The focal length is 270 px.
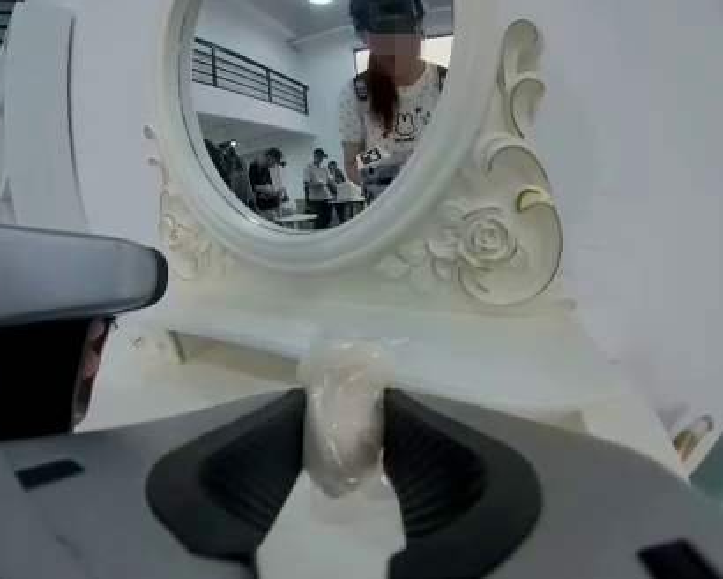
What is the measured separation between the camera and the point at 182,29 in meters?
0.277

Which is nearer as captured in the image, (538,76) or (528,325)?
(538,76)

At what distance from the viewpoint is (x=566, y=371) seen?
212 mm

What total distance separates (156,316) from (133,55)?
1.678 ft

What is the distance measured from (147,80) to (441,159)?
534mm

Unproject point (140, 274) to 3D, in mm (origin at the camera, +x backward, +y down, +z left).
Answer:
(-80, -4, 81)

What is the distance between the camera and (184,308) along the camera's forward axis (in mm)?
384

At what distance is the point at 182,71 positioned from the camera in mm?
318

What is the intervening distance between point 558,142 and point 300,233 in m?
0.326

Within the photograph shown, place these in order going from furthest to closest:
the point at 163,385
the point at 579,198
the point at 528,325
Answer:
the point at 163,385 > the point at 528,325 > the point at 579,198

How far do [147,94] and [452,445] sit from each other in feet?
2.046

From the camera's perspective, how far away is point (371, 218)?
0.971 feet

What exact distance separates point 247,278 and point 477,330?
0.344 meters

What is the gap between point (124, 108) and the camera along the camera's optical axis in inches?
13.58

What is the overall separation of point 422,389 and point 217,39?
467.1cm

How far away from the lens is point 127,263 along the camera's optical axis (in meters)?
0.076

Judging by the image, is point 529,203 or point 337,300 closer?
point 529,203

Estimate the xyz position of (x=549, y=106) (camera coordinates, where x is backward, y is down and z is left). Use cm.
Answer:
(-19.9, -17.4, -19.1)

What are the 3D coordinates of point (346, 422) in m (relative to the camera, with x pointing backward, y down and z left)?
(-0.104, 0.054, 0.006)

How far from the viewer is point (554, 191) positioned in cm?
23.2

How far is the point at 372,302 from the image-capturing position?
357 millimetres

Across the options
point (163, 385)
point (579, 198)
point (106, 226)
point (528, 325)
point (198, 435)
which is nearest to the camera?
point (198, 435)
